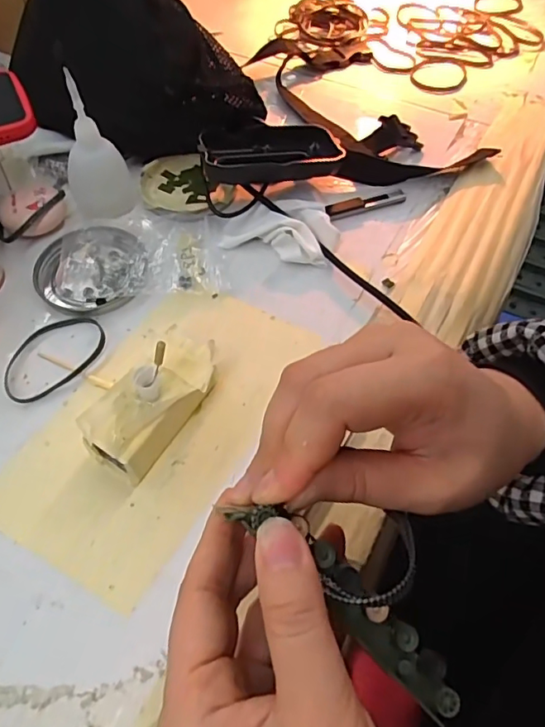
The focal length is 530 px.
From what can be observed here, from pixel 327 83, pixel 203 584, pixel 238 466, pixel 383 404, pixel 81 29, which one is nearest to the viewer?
pixel 383 404

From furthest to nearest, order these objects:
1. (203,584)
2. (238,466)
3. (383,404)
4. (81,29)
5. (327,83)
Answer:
1. (327,83)
2. (81,29)
3. (238,466)
4. (203,584)
5. (383,404)

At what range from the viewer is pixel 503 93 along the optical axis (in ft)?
1.647

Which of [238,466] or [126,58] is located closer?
[238,466]

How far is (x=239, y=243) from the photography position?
0.387 meters

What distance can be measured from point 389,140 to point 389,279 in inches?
5.79

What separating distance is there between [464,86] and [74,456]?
0.488m

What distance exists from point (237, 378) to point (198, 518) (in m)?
0.086

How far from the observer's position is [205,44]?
416 millimetres

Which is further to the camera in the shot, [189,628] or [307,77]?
[307,77]

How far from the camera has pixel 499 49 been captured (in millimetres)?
541

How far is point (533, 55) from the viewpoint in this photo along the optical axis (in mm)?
542

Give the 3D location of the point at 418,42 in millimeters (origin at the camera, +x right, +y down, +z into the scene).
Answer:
(157, -345, 542)

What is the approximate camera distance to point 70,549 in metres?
0.278

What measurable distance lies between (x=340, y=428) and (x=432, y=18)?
23.74 inches

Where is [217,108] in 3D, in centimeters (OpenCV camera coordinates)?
(-4.7, -21.4, 42.0)

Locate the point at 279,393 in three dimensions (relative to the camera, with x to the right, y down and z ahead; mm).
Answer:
(2, 10, 193)

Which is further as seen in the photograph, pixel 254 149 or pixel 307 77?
pixel 307 77

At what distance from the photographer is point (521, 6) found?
1.960 ft

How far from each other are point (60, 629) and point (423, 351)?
8.46 inches

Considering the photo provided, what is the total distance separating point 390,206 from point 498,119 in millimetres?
168

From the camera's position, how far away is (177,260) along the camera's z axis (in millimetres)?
370

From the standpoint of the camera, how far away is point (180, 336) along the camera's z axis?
30.9cm
